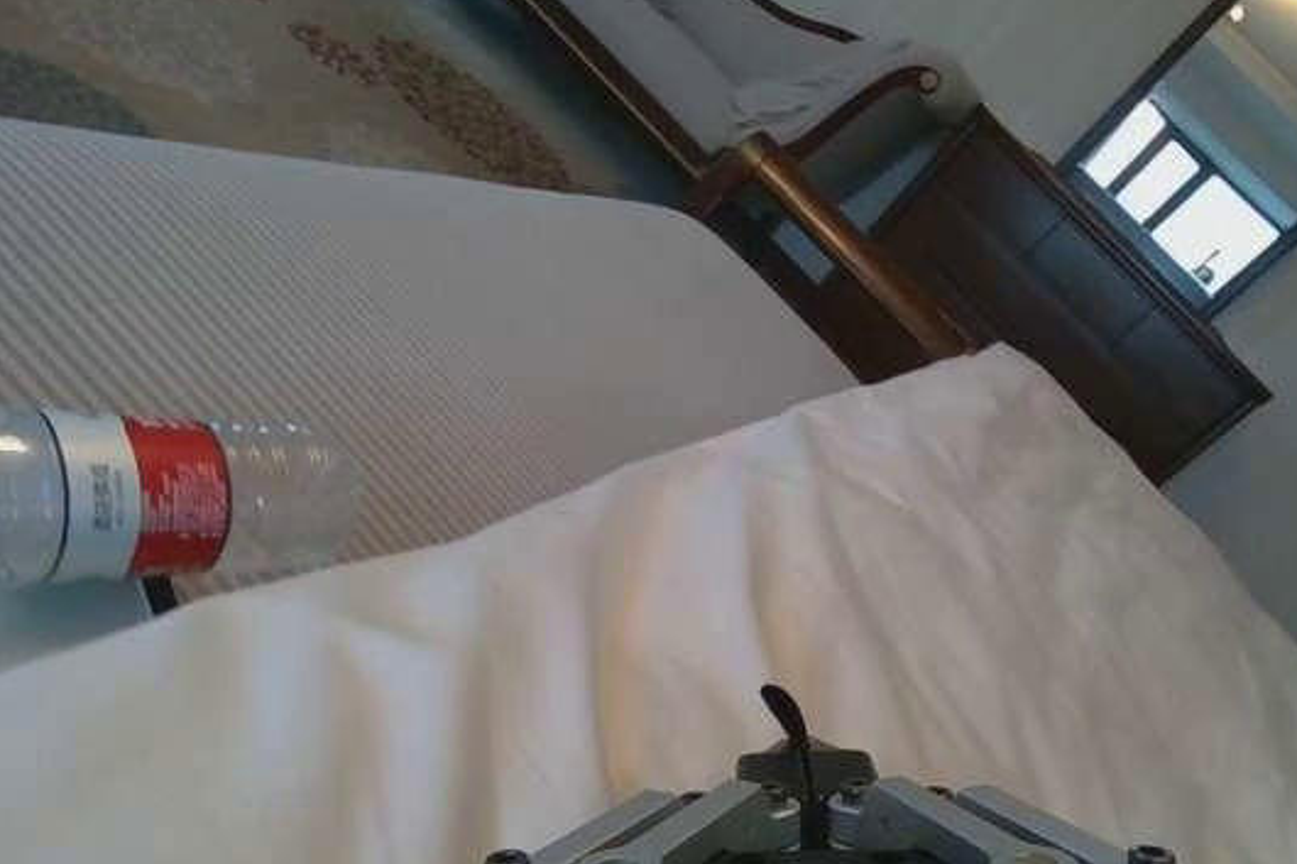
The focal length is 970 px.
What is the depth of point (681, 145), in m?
2.73
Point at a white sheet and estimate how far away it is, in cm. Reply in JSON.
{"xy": [233, 808], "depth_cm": 16.3}
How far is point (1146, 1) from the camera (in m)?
2.90
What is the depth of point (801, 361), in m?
1.30
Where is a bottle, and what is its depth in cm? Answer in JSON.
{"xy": [69, 495], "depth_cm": 33.1}
